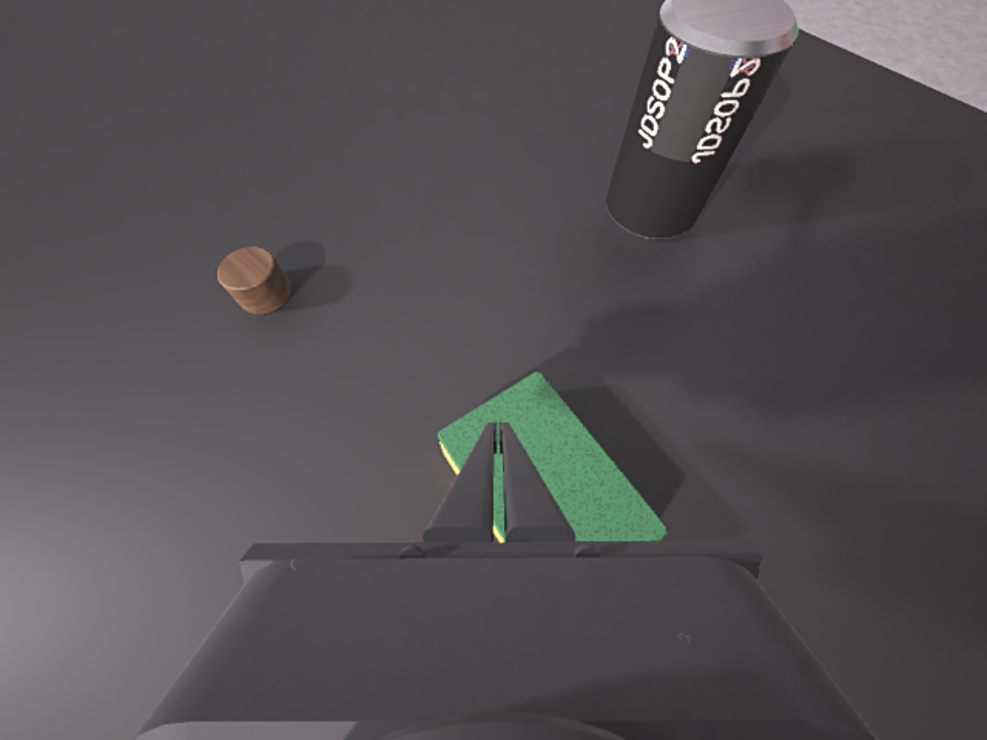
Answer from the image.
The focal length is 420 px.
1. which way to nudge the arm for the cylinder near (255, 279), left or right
left
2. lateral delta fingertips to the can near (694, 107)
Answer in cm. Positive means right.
+10.0
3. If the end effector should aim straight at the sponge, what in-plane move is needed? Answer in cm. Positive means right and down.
+2.8, +2.8
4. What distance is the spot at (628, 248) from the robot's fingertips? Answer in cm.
19.1
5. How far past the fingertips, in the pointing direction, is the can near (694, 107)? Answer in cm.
9.4
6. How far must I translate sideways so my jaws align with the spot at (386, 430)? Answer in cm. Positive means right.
-6.1
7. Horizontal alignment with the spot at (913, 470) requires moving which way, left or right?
right
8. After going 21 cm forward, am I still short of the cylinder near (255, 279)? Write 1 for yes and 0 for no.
0
